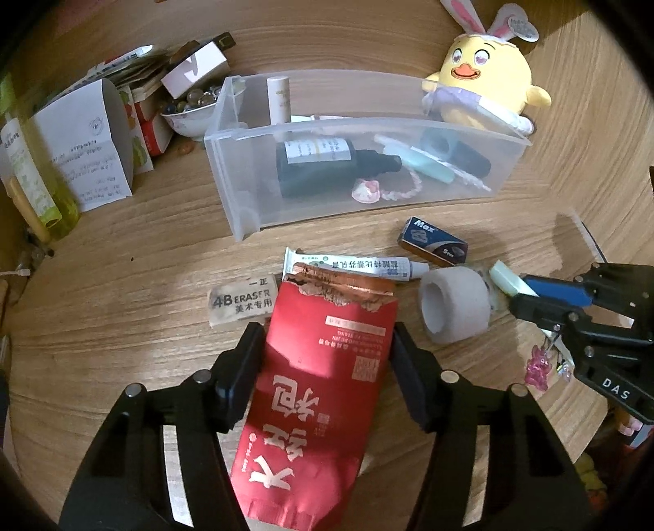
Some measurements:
Which is the more distant of the point at 462,269 and the red packet at 319,392?
Answer: point at 462,269
Depth of the point at 300,397 from the viewer? Give it in mm.
Answer: 92
From where this photo was taken, how far away is the point at 305,231? Give it in mm.
Answer: 171
How long would a straight line from the point at 509,239 to the red packet at 319,392 be? Give it in mm.
Answer: 200
Camera distance of the point at 291,96? Give it in mm.
Answer: 224
